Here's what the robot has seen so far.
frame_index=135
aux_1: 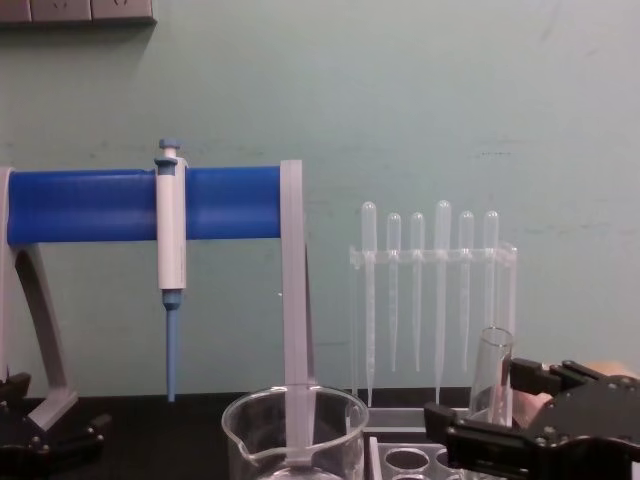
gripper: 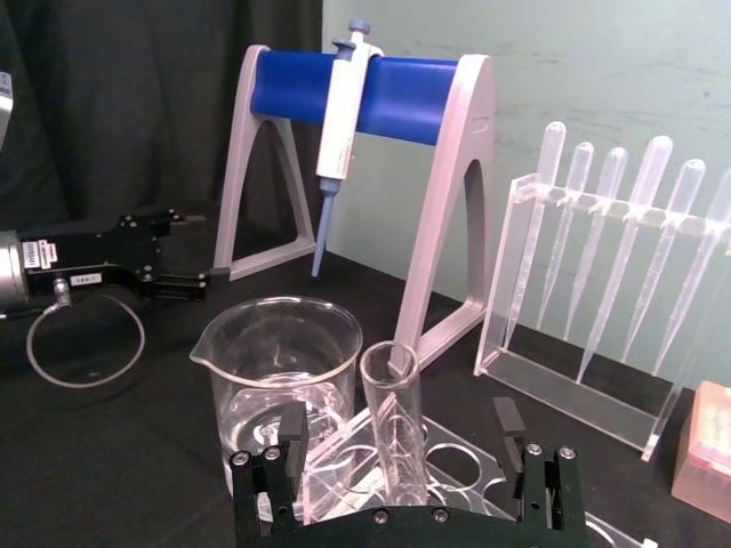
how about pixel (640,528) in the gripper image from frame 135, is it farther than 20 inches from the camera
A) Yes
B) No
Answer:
B
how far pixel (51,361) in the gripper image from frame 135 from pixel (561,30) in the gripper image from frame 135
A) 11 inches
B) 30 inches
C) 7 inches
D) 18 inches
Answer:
B
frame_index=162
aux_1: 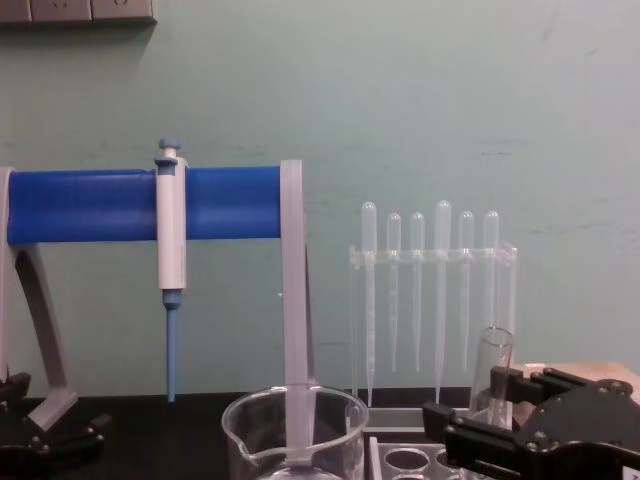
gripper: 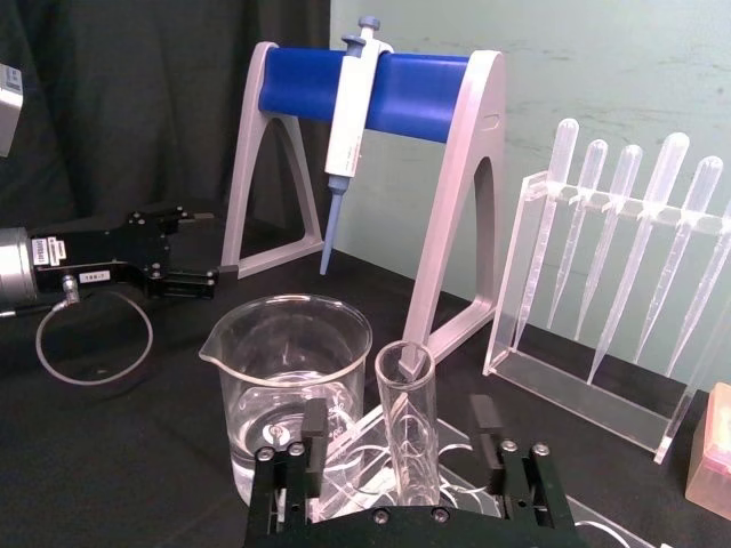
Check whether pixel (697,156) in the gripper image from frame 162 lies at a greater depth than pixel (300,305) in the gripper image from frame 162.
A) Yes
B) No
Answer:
A
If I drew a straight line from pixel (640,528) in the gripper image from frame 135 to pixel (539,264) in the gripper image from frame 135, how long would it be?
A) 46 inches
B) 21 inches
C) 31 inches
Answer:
B
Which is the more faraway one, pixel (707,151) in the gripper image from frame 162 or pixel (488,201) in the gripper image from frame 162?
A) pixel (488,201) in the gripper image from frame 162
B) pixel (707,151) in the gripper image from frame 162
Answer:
B
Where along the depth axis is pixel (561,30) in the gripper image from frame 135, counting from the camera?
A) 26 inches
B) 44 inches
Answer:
A
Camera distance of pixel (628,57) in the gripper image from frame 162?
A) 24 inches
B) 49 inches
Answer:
A
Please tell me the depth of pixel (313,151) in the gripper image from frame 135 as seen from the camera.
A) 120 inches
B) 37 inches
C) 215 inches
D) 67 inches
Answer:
B
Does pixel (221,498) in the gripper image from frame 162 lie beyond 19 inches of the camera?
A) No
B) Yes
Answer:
A
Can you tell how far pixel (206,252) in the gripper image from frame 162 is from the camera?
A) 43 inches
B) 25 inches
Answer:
B
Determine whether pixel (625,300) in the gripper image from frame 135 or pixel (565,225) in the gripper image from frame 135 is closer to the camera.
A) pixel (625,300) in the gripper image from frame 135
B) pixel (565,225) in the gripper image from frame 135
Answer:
B
